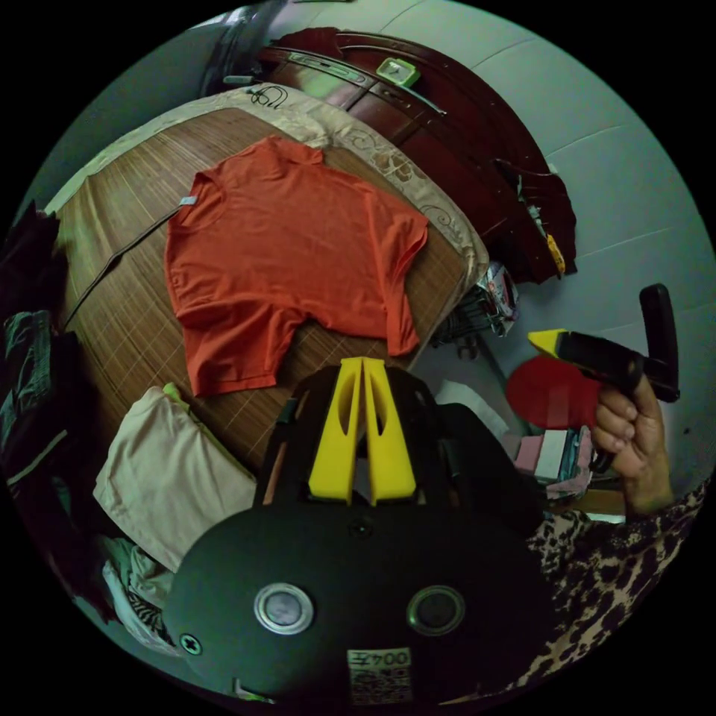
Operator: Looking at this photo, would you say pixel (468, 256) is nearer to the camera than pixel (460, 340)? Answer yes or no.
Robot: yes
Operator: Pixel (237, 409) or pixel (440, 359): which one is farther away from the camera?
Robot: Pixel (440, 359) is more distant.
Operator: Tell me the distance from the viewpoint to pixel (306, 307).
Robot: 24.3 inches, roughly.
